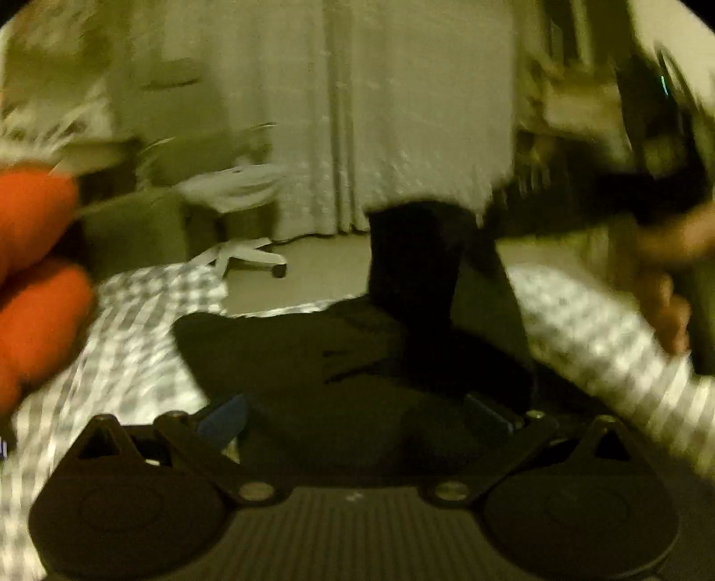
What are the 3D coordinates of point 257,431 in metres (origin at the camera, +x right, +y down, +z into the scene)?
(-0.057, 0.068, 0.182)

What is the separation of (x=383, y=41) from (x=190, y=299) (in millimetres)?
1679

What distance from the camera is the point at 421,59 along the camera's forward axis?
4.542 ft

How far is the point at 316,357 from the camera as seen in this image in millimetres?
233

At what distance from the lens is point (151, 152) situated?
3.274 feet

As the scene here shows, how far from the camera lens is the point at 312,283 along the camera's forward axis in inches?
51.18

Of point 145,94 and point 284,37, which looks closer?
point 145,94

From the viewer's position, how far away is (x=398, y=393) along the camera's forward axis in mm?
206

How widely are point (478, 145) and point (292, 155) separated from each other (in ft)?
3.57

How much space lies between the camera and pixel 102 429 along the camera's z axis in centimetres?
7.5

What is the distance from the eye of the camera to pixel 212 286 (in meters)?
0.47

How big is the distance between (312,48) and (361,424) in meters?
1.77

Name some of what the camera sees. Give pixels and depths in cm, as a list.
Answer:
- grey-and-white checked bed cover (134, 357): 28.3 cm
- black garment (312, 357): 23.4 cm

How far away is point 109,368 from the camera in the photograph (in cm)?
26.1

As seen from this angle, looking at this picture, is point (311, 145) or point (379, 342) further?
point (311, 145)

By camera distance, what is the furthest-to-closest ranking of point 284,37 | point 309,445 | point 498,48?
1. point 498,48
2. point 284,37
3. point 309,445

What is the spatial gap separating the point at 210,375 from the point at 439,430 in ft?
0.53

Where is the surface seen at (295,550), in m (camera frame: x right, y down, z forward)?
(-0.009, 0.037, 0.043)
